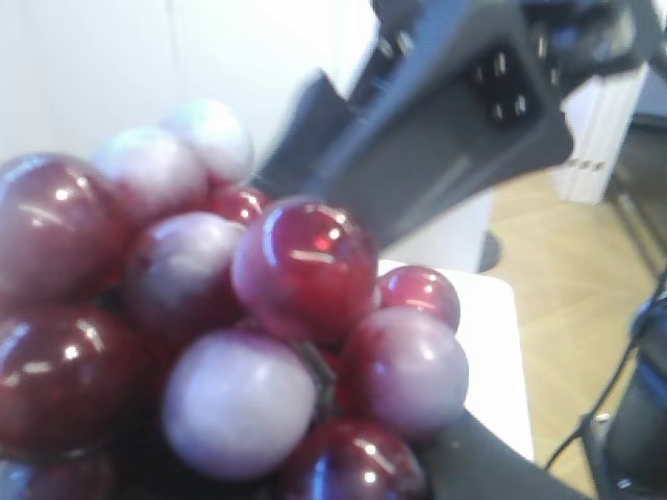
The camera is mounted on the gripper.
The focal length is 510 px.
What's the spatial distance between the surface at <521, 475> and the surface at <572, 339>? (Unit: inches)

62.7 inches

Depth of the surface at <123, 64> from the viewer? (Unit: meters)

0.691 meters

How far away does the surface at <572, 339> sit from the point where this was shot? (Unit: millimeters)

1489 millimeters

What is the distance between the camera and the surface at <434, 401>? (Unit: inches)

2.9 inches

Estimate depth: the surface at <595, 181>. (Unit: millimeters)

2348 millimeters

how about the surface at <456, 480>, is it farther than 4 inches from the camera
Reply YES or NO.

NO

